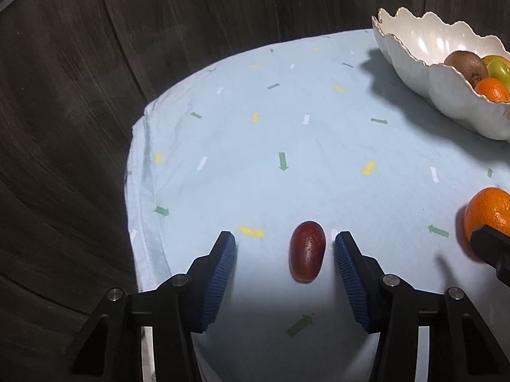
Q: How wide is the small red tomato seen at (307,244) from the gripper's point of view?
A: 1.9 cm
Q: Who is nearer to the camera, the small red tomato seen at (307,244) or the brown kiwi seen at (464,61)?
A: the small red tomato
